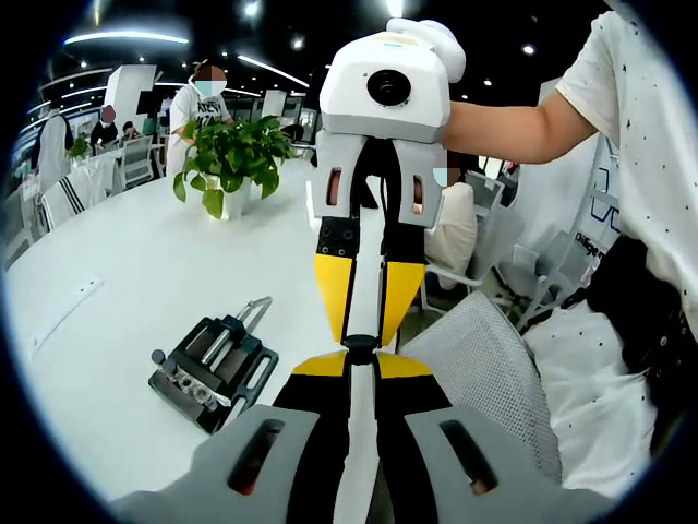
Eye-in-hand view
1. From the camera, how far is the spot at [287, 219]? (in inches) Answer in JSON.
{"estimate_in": 26.7}
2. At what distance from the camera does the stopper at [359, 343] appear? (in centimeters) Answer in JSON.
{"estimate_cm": 11.9}
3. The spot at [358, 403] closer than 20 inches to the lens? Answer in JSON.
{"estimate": true}
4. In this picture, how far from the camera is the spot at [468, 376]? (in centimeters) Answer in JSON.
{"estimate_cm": 21.6}
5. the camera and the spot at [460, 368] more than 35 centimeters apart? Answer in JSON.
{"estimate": false}
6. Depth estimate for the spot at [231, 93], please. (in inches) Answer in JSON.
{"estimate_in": 153.8}
